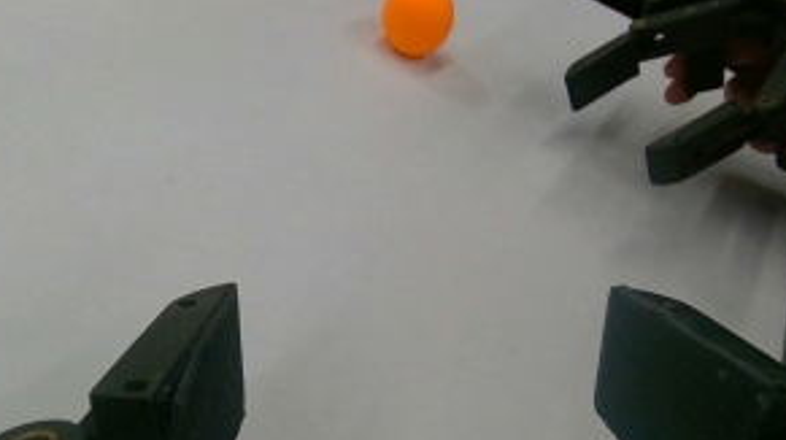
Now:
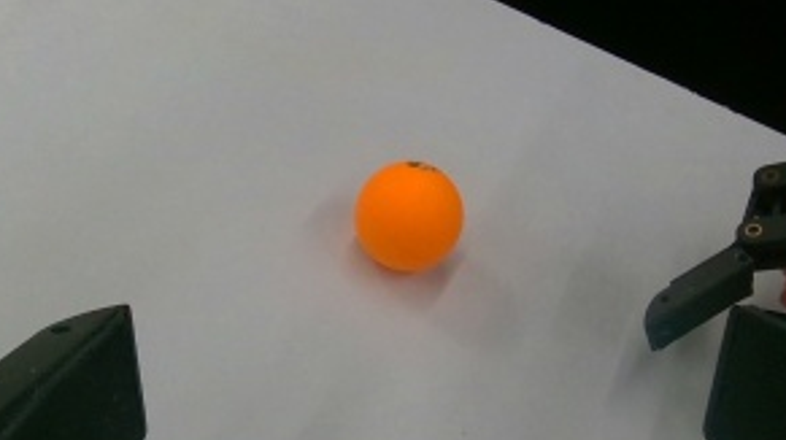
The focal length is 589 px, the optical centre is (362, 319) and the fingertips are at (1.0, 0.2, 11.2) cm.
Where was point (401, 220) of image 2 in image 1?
[413, 16]
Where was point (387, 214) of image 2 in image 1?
[404, 12]
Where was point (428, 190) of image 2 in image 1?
out of view
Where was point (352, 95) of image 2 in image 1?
out of view
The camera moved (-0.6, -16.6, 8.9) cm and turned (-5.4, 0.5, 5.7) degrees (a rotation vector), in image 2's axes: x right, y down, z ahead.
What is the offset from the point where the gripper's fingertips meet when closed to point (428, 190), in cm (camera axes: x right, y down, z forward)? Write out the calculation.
Match in image 1: out of view, so can't triangulate
Depth by eye ≈ 20.4 cm
Right of the camera = (x - centre x) * depth / focal length = (428 - 362) * 20.4 / 589 = 2.3 cm
Down from the camera = (y - centre y) * depth / focal length = (190 - 319) * 20.4 / 589 = -4.5 cm
Offset = (right, down, depth) - fingertips = (2.3, -4.5, 20.4) - (1.0, 0.2, 11.2) = (1.3, -4.7, 9.2) cm
Between the fingers? no
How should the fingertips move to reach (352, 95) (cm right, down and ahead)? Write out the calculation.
Match in image 1: out of view, so can't triangulate
Depth by eye ≈ 27.9 cm
Right of the camera = (x - centre x) * depth / focal length = (352 - 362) * 27.9 / 589 = -0.5 cm
Down from the camera = (y - centre y) * depth / focal length = (95 - 319) * 27.9 / 589 = -10.6 cm
Offset = (right, down, depth) - fingertips = (-0.5, -10.6, 27.9) - (1.0, 0.2, 11.2) = (-1.5, -10.8, 16.7) cm
Between the fingers? no
